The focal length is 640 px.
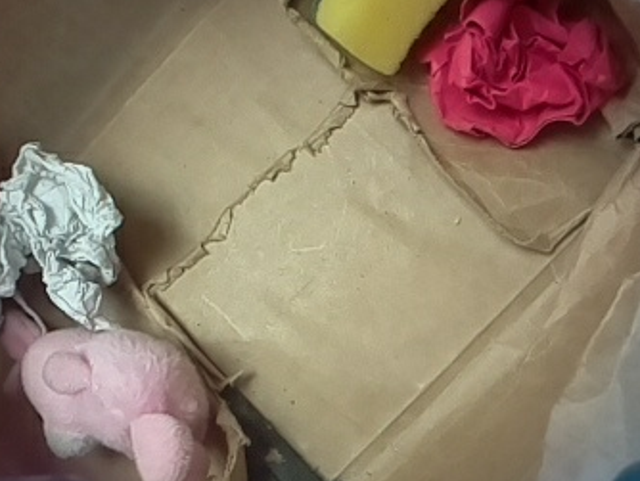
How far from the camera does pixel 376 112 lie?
8.82 inches

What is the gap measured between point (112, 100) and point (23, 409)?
120mm

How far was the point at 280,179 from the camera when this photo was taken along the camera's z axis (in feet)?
0.74

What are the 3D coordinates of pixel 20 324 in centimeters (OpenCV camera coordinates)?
(-10.4, 2.9, 21.7)

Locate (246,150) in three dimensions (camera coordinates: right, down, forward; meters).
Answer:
(-0.026, -0.032, 0.231)

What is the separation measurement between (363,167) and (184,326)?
8.4 cm

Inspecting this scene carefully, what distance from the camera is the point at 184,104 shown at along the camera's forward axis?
238 millimetres

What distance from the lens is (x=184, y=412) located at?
18.3 centimetres

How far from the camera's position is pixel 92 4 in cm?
23.1

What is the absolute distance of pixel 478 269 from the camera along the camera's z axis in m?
0.21

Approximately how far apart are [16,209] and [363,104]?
11.9cm

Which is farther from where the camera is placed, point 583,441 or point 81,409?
point 81,409

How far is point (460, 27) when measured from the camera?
0.21 m

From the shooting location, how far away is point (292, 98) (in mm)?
231

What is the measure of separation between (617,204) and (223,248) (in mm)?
131

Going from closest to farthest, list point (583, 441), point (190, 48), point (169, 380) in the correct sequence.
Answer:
point (583, 441), point (169, 380), point (190, 48)

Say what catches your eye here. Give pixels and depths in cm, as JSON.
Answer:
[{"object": "red cloth", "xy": [524, 66], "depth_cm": 19.6}]

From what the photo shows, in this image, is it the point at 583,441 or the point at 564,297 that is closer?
the point at 583,441
